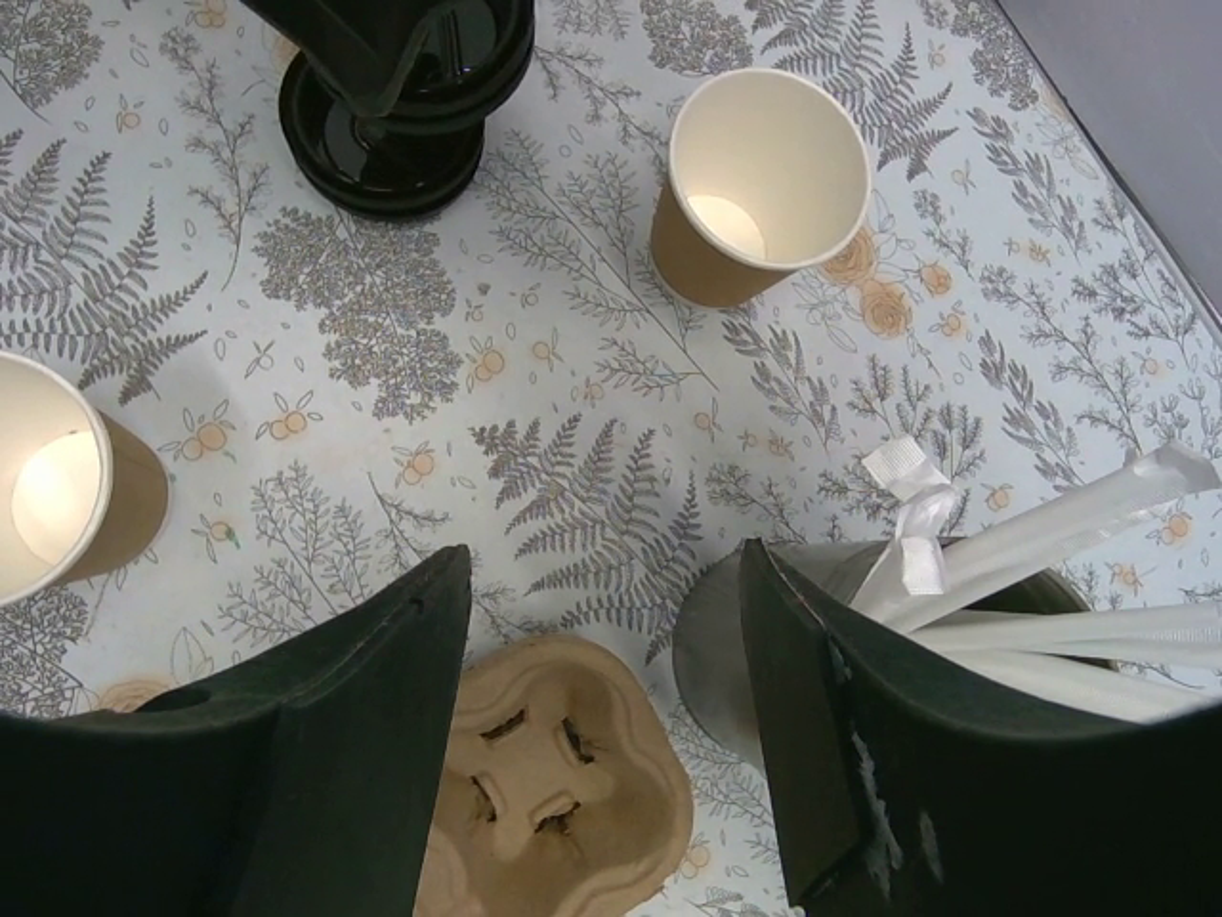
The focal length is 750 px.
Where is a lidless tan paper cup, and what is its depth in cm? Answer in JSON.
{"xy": [766, 191], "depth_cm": 37.4}
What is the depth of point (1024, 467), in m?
0.41
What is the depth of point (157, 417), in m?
0.34
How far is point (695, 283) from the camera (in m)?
0.35
